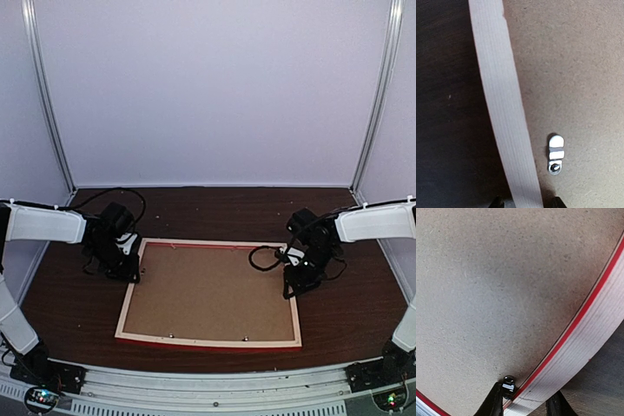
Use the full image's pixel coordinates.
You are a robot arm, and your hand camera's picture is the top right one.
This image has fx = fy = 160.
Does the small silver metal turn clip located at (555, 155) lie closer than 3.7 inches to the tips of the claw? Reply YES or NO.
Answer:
YES.
